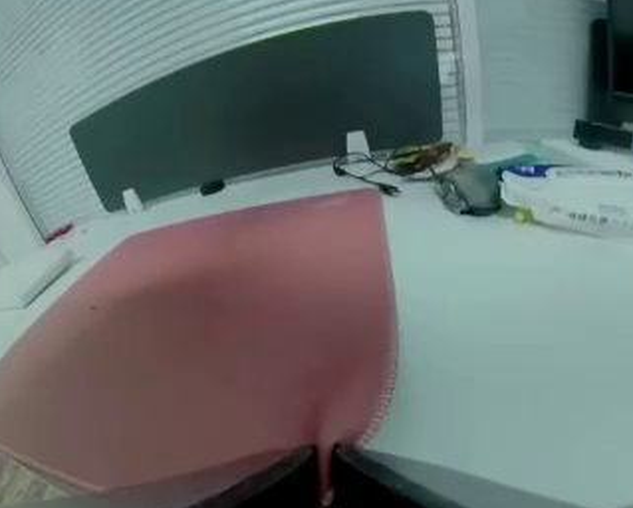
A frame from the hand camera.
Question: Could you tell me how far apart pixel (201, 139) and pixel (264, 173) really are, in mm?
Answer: about 145 millimetres

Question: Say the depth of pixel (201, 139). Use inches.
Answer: about 22.7 inches

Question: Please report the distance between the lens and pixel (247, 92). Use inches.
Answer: about 20.5 inches

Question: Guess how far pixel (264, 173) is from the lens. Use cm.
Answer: about 60.1 centimetres

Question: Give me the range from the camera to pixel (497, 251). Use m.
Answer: about 0.224 metres

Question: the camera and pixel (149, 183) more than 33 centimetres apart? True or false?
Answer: true

